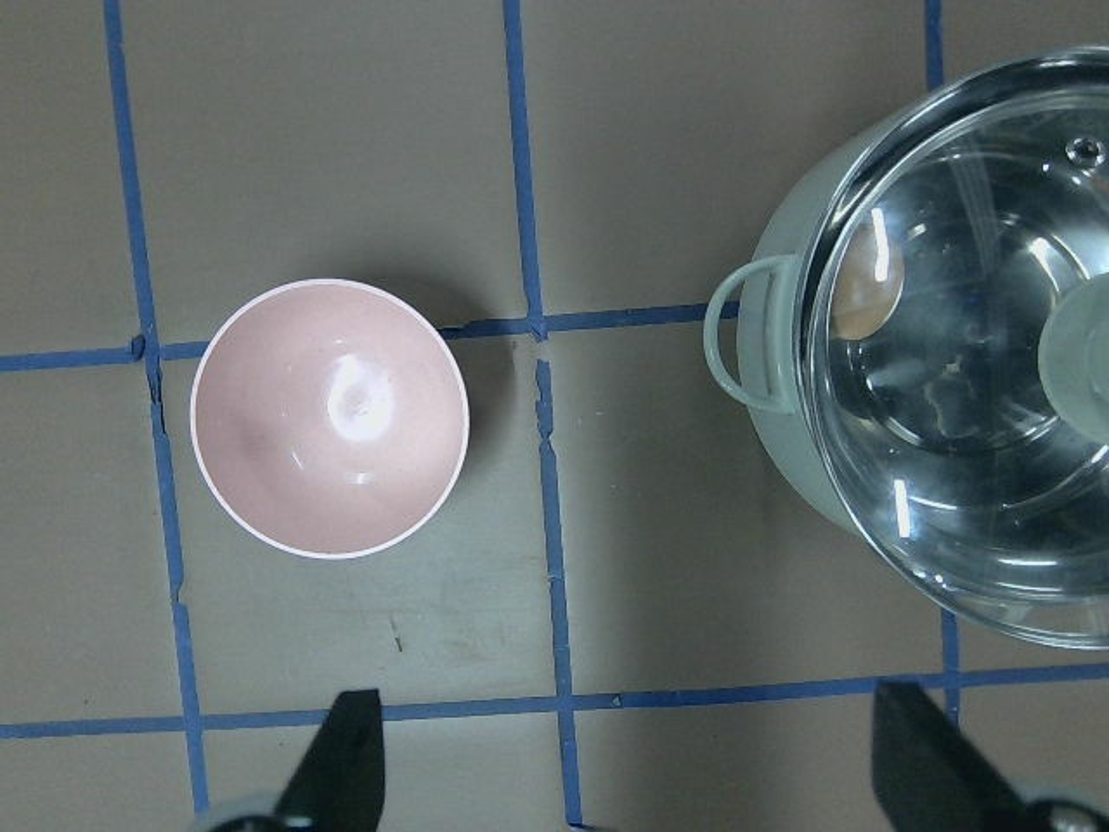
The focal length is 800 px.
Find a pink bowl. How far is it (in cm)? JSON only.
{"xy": [330, 415], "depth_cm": 48.5}
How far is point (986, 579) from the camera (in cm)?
36.3
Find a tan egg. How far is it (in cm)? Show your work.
Position in the image: (869, 286)
Edges: (850, 339), (885, 235)
Span in pixels = sqrt((885 - 850)**2 + (339 - 235)**2) = 110 px
Real span ~ 5.7 cm
Depth = focal length * real span / span in pixels = 800 * 5.7 / 110 = 41.5 cm
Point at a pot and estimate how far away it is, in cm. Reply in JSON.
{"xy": [919, 377], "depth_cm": 44.2}
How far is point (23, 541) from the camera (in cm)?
50.7
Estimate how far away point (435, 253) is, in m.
0.484
